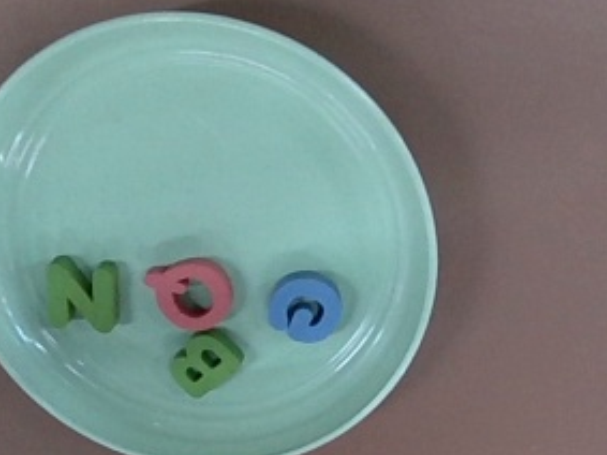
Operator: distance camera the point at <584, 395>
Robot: 37.1 centimeters
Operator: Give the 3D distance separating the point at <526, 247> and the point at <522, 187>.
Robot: 2.7 centimeters
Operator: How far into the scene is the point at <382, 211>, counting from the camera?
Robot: 34.3 centimeters
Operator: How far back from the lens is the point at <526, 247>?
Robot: 35.0 centimeters
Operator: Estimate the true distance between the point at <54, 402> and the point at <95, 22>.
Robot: 16.4 centimeters
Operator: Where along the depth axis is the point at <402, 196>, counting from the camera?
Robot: 33.3 centimeters
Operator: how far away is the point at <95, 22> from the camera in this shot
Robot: 33.6 centimeters
